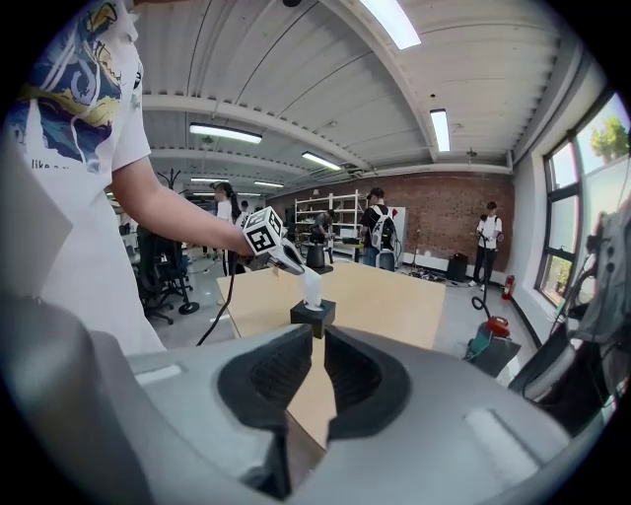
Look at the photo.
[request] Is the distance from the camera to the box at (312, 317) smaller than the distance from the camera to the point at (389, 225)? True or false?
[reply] true
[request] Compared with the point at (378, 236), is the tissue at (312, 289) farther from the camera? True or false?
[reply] false
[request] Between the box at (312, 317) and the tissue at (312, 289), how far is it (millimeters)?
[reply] approximately 83 millimeters
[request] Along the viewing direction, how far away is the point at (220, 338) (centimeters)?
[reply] approximately 116.1 centimeters
